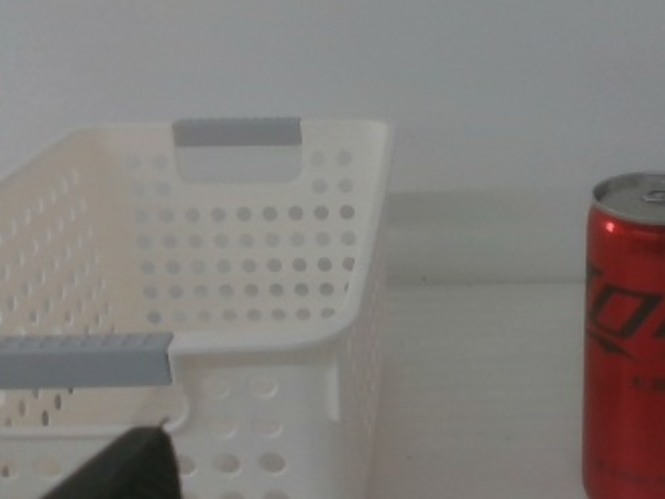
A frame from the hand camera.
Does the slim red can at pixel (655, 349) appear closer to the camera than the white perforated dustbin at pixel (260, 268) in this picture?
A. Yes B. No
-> A
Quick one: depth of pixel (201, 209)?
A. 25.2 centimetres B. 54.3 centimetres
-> B
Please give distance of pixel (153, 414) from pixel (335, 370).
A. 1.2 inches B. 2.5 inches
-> B
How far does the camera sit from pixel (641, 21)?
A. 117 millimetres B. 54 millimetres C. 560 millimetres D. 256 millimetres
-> C
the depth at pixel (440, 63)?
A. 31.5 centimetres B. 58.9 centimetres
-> B
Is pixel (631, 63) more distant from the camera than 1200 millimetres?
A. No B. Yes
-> A
